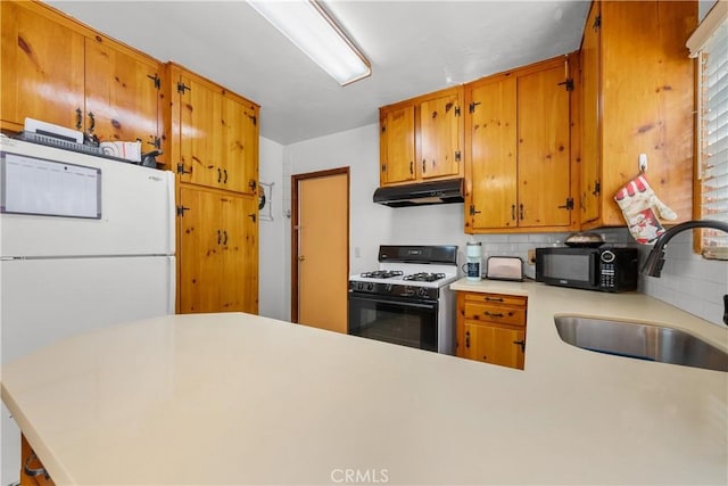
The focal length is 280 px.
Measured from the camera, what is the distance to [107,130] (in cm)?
186

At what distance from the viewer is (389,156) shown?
2697 mm

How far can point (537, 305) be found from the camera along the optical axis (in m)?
1.45

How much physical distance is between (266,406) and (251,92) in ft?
8.80

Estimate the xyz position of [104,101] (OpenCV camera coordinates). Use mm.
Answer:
(-1692, -918, 1849)

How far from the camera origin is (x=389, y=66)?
6.84ft

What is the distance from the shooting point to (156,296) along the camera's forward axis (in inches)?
67.5

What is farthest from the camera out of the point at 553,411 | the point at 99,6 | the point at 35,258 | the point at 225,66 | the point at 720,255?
the point at 225,66

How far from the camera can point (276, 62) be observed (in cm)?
204

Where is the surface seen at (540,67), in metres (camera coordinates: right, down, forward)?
(1.30, -1.28, 2.08)

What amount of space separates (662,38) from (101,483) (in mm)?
2286

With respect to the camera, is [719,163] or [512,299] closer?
[719,163]

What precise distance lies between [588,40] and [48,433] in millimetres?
2601

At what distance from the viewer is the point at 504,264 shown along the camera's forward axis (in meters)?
2.35

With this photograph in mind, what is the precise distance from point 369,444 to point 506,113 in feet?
8.18

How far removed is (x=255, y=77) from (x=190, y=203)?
111 centimetres

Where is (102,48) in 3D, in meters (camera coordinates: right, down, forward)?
(-1.69, -1.26, 1.84)

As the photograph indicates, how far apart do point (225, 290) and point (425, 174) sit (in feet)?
6.63

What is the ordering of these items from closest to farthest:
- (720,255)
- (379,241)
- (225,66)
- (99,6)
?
1. (720,255)
2. (99,6)
3. (225,66)
4. (379,241)

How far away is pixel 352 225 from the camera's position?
3.23 metres

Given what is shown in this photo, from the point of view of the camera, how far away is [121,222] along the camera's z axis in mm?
1578

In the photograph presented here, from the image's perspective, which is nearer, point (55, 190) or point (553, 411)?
point (553, 411)

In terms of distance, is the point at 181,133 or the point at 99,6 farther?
the point at 181,133
